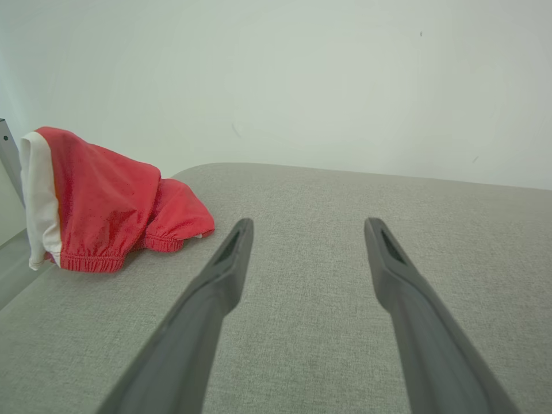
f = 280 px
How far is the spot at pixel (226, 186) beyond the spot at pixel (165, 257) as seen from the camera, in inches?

That's about 5.2 inches.

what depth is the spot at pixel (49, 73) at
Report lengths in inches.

Estimated at 26.7 inches.

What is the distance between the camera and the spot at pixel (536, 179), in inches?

It's 21.8 inches away.

